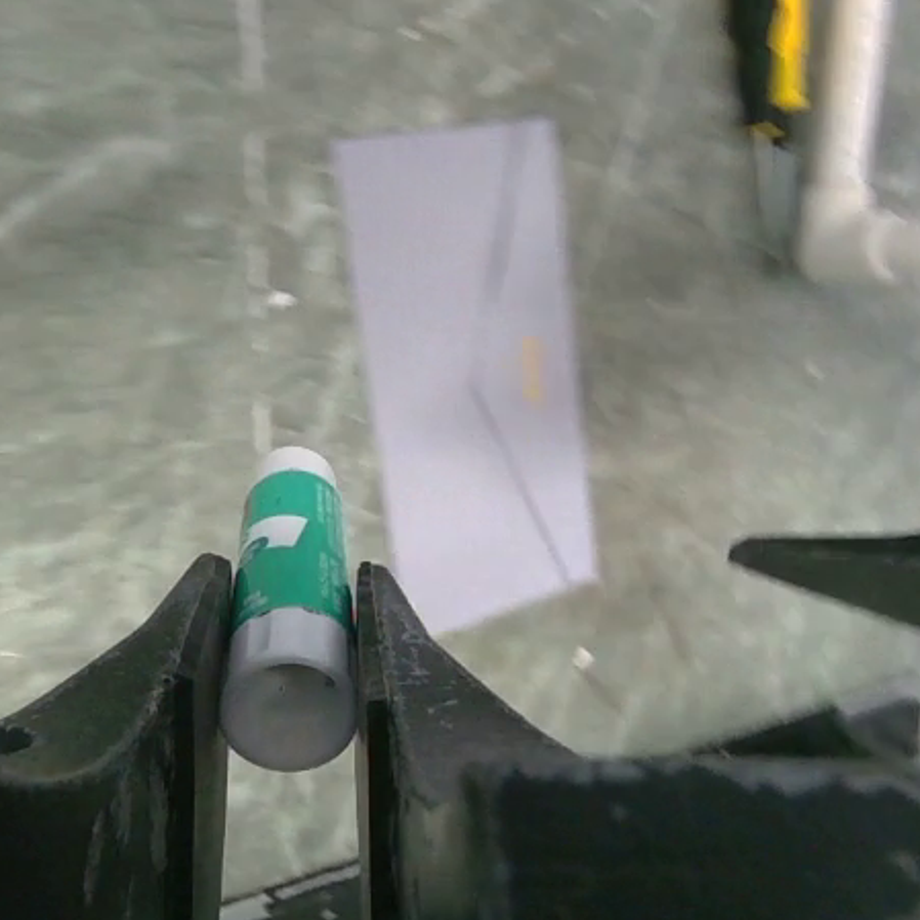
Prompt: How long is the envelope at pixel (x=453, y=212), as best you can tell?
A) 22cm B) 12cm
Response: A)

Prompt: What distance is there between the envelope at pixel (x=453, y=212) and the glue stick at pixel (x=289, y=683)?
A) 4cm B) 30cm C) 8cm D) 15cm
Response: B)

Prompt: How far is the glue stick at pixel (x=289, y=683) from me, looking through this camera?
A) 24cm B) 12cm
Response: B)

